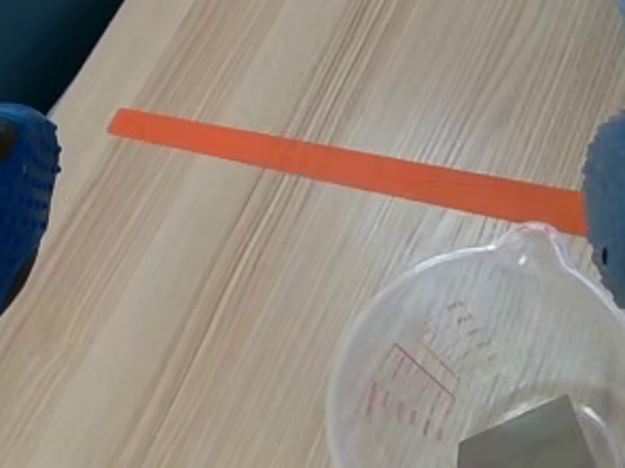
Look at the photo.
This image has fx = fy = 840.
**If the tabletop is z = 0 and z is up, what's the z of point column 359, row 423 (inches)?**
around 2.8 in

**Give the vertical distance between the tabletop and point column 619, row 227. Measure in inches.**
around 8.0 in

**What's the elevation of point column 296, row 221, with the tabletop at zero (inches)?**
around 0.0 in

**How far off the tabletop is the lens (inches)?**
around 12.3 in

